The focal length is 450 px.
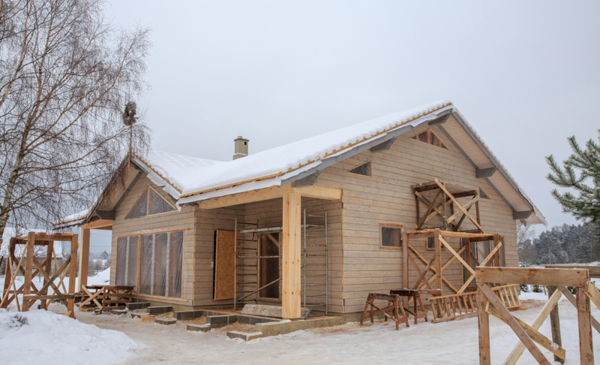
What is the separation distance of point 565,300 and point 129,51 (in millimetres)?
13534

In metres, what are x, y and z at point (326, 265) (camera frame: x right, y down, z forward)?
(0.58, 1.81, 9.92)

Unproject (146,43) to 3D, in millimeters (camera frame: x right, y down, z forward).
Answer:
(-3479, -3139, 10305)

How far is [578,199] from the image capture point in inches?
398

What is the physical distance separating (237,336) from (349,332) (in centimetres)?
217

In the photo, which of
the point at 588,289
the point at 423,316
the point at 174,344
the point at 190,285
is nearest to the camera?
the point at 588,289

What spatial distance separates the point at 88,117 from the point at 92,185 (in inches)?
57.0

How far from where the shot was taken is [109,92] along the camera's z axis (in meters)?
9.51

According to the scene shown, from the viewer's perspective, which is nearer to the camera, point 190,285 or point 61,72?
point 61,72

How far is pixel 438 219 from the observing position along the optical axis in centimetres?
1277

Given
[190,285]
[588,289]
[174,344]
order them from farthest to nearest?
1. [190,285]
2. [174,344]
3. [588,289]

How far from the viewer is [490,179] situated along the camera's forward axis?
47.5 ft

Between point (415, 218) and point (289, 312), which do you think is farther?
point (415, 218)

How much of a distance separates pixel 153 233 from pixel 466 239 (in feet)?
29.5

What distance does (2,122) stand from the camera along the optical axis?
26.5 ft

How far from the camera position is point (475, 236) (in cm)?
1179

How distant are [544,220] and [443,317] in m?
8.32

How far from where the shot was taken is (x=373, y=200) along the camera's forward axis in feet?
35.7

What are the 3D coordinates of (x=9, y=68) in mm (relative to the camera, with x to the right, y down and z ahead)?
(-5472, -2139, 8555)

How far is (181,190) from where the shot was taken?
11008mm

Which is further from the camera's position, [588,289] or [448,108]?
[448,108]

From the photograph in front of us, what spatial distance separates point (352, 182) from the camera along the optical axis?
10.4 metres

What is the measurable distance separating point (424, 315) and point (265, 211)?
15.8 ft
